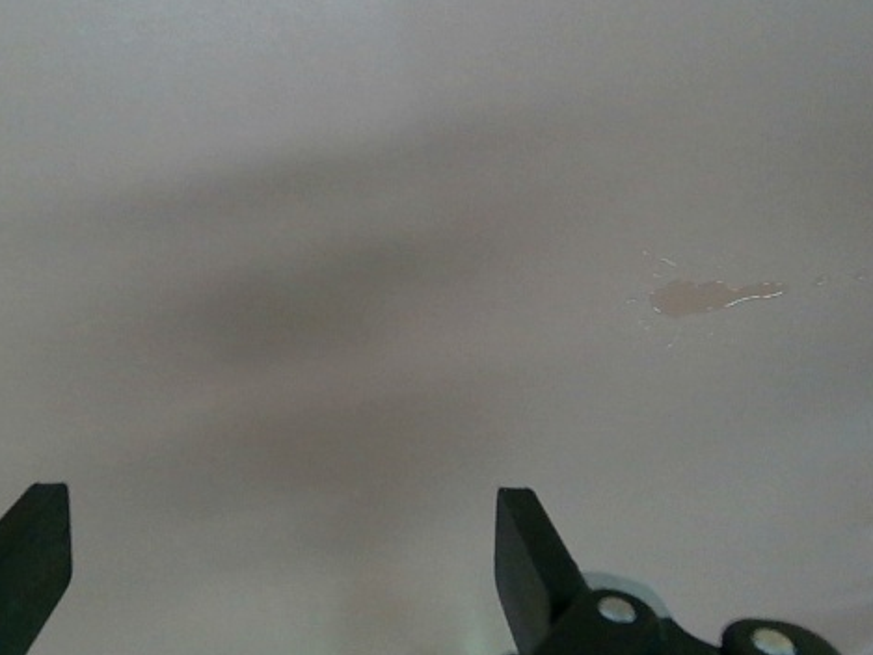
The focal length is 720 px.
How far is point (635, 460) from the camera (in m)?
0.615
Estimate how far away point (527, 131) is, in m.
0.532
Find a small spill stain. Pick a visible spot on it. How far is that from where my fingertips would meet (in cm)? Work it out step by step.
Where the fingertips would meet: at (286, 504), depth ≈ 16.4 cm
Small spill stain: at (680, 298), depth ≈ 57.8 cm
Forward = object depth - fingertip depth = 57.8 - 16.4 = 41.4 cm
Right of the fingertips ≈ 29.1 cm
Down from the fingertips ≈ -0.8 cm
Total distance = sqrt(forward^2 + right^2 + down^2) = sqrt(41.4^2 + 29.1^2 + (-0.8)^2) = 50.6 cm
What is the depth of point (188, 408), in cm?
57.4
